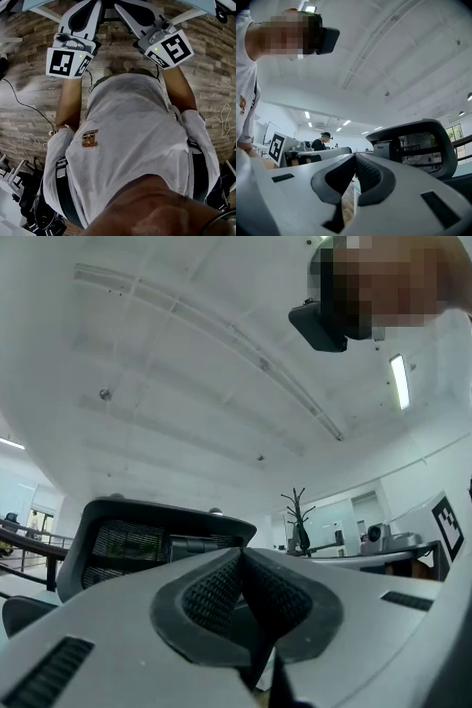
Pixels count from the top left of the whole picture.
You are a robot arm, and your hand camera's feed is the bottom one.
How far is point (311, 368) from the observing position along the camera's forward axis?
8.865 ft

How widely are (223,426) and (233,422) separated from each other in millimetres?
318

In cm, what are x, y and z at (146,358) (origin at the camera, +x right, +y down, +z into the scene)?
(-172.5, -217.8, 242.9)

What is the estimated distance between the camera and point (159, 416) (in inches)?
142.80

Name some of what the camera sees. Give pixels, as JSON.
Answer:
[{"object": "coat stand", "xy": [298, 515]}]

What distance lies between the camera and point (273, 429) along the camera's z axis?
4516 mm

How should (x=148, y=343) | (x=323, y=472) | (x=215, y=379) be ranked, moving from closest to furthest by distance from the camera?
1. (x=148, y=343)
2. (x=215, y=379)
3. (x=323, y=472)

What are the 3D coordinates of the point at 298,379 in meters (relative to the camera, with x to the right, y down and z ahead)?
(1.305, -1.963, 2.929)

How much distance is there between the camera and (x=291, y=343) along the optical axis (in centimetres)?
229.1

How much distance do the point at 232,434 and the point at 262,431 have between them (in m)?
0.890

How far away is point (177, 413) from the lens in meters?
3.687

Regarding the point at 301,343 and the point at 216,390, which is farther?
the point at 216,390

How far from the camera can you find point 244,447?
507.1 centimetres

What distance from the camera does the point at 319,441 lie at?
16.490 ft

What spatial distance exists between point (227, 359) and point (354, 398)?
3.234 metres

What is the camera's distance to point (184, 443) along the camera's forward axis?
14.745 feet

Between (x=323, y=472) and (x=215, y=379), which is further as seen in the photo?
(x=323, y=472)

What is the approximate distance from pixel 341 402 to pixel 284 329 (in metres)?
2.365
